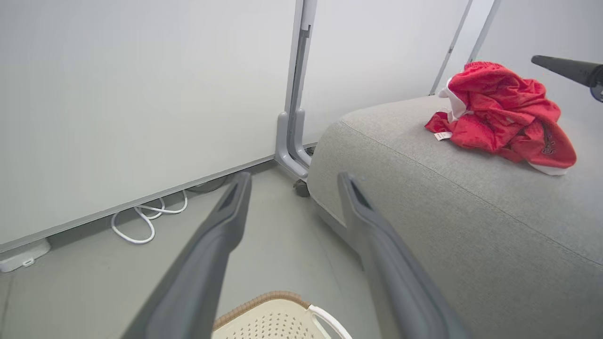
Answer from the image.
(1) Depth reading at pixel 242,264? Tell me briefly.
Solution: From the lens, pixel 242,264 is about 56.9 cm away.
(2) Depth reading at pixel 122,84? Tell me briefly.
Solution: From the lens, pixel 122,84 is about 45.2 cm away.
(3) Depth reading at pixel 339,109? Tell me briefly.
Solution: From the lens, pixel 339,109 is about 98.0 cm away.
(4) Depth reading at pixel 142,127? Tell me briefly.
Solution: From the lens, pixel 142,127 is about 51.6 cm away.
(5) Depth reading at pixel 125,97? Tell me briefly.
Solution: From the lens, pixel 125,97 is about 46.6 cm away.
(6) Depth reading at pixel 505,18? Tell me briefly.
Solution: From the lens, pixel 505,18 is about 108.9 cm away.
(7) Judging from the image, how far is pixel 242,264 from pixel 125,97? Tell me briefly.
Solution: Straight-line distance, pixel 242,264 to pixel 125,97: 46.0 cm.
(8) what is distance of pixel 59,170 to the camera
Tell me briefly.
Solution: In camera coordinates, pixel 59,170 has a depth of 44.7 cm.
